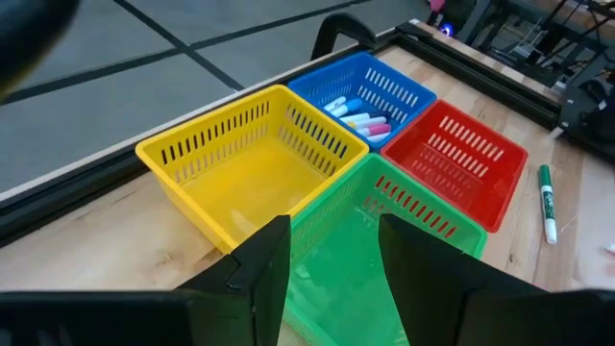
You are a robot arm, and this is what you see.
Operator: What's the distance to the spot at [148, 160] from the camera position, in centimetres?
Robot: 20.8
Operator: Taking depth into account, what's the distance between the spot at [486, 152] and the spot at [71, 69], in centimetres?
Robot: 195.7
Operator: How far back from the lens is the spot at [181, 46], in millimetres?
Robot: 1969
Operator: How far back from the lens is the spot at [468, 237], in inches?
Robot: 9.6
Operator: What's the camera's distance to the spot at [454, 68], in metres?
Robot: 0.553
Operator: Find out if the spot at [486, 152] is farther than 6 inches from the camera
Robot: yes
